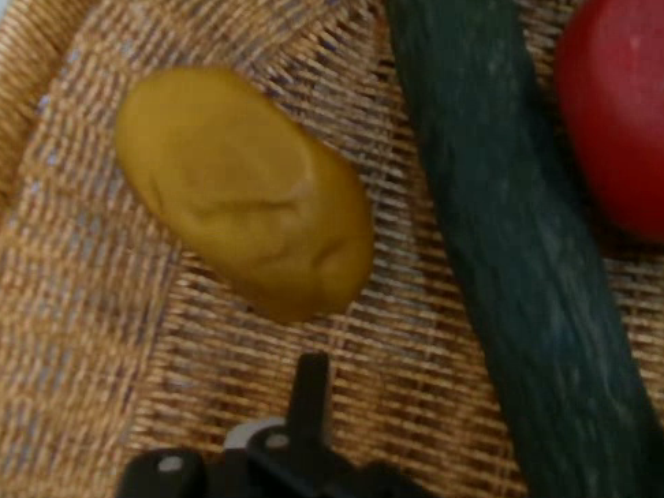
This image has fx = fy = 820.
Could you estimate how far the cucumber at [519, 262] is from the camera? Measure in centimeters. Roughly 21.9 cm.
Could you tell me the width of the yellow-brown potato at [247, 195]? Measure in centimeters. Roughly 4.7 cm.
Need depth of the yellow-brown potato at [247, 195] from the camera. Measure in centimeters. Roughly 22.6 cm.
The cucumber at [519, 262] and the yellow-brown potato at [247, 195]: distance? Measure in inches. Roughly 3.0 in.
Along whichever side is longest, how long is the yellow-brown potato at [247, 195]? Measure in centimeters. Roughly 8.8 cm.
